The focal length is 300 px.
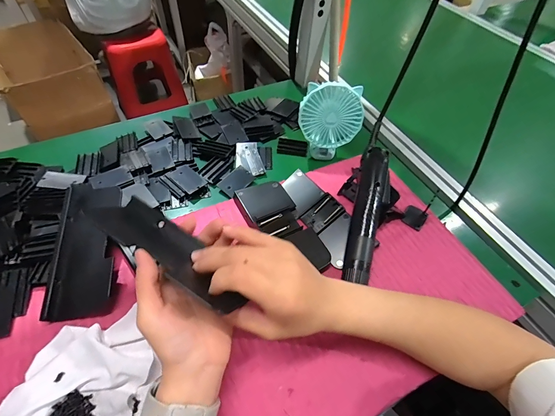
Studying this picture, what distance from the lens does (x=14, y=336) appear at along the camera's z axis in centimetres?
32.9

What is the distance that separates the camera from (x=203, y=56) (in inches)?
75.46

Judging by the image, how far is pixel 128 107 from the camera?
158.8 centimetres

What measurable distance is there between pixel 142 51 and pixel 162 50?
0.307 ft

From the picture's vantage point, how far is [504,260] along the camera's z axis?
428 millimetres

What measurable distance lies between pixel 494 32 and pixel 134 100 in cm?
156.5

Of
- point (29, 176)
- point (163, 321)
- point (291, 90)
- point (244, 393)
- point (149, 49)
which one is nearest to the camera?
point (163, 321)

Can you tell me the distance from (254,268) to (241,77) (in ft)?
3.986

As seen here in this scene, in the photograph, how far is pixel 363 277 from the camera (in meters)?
0.365

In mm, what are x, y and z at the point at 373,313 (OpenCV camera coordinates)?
(98, 107, 299)

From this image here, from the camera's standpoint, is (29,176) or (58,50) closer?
(29,176)

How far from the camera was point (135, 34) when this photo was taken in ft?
4.593

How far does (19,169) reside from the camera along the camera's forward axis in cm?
47.0

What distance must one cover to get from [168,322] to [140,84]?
201.4cm

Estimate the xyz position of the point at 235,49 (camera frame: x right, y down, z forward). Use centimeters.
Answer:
(-16.1, -61.6, 114.8)

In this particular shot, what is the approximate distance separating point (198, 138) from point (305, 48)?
286 millimetres

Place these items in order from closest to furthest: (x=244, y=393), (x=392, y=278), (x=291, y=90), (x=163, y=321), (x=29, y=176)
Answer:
(x=163, y=321)
(x=244, y=393)
(x=392, y=278)
(x=29, y=176)
(x=291, y=90)

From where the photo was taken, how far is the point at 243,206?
433mm

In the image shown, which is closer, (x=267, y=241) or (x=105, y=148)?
(x=267, y=241)

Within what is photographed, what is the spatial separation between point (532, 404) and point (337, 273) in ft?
0.703

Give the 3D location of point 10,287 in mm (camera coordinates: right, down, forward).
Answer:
(-317, 94, 351)

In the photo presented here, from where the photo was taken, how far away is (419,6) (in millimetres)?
1154

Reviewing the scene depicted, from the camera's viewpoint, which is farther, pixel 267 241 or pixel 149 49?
pixel 149 49
